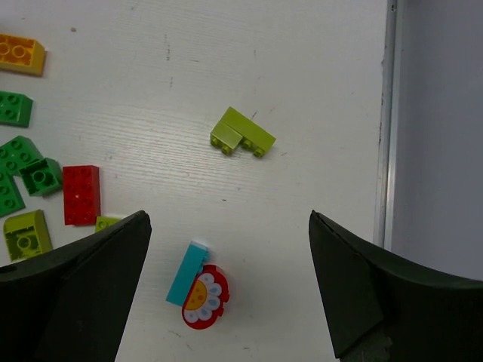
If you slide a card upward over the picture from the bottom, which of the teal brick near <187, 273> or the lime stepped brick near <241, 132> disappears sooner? the teal brick
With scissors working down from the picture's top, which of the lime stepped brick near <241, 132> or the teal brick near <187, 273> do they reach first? the lime stepped brick
